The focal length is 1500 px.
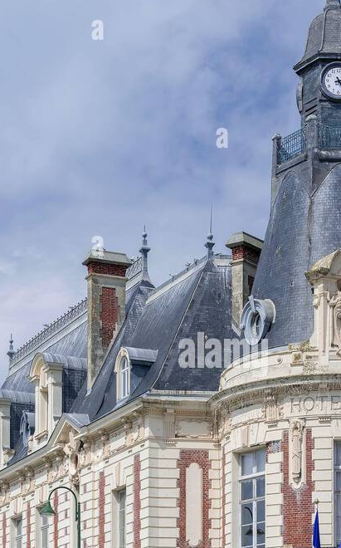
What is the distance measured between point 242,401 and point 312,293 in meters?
3.54

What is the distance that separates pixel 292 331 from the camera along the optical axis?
41288 millimetres

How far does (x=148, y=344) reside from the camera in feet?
158

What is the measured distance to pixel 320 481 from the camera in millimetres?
39513

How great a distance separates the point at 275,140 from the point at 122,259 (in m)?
8.22

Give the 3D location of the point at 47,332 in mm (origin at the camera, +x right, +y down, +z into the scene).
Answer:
(-5270, 2512, 64728)

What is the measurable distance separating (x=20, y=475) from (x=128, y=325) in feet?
24.0

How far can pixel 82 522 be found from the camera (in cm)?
4830

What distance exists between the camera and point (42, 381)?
53.5 meters

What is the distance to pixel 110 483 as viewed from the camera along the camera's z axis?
4588 cm

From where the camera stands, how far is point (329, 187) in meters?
43.5

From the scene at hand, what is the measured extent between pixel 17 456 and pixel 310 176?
19.0m

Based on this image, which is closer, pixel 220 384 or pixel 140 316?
pixel 220 384

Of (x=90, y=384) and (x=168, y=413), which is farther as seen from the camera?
(x=90, y=384)

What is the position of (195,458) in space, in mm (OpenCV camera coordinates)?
(718, 5366, 43526)

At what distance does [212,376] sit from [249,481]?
4.07 meters

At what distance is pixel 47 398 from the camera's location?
174ft

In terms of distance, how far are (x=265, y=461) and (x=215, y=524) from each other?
11.1 feet

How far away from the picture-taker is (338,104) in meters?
45.6

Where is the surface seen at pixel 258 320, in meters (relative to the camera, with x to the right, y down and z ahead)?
(2.49, 1.32, 42.59)
